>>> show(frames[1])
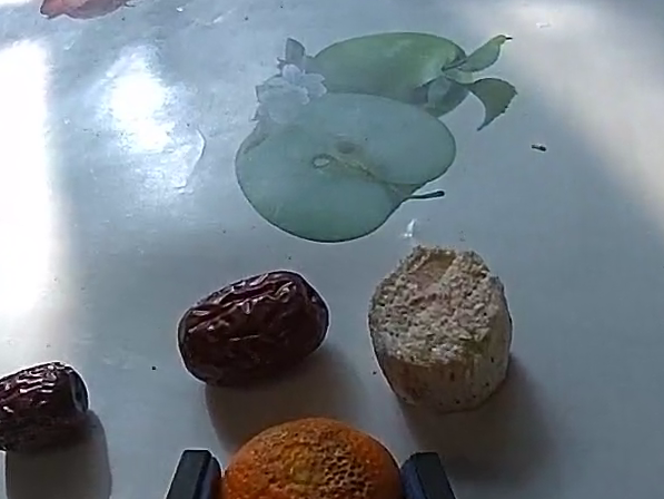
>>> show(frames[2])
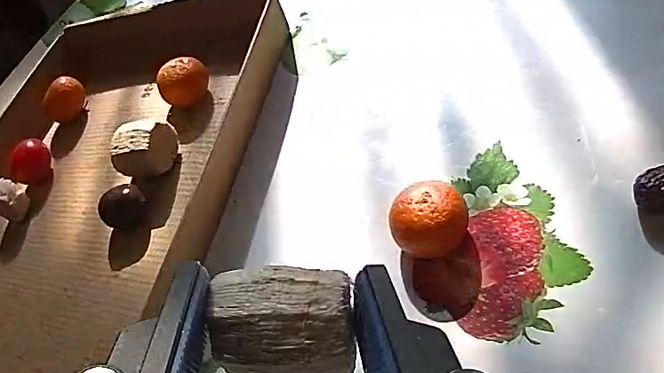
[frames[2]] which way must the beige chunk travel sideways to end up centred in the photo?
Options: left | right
right
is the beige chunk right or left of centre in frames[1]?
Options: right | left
right
